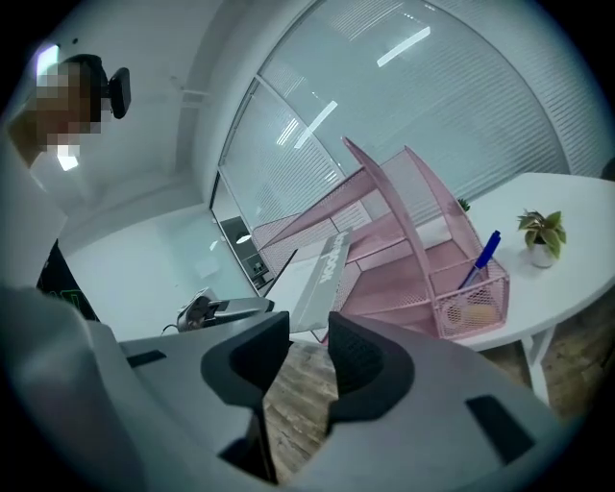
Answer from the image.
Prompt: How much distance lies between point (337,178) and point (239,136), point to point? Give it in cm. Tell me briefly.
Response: Straight-line distance, point (337,178) to point (239,136): 109.6 cm.

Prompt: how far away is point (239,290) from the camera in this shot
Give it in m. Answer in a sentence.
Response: The camera sees point (239,290) at a depth of 1.932 m.

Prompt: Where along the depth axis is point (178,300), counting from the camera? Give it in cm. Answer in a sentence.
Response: Seen from the camera, point (178,300) lies at a depth of 146.7 cm.

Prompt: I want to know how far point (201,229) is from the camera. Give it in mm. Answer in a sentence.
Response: The distance between the lens and point (201,229) is 1930 mm.

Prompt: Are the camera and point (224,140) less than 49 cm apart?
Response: Nope

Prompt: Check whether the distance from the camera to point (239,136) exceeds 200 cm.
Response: Nope

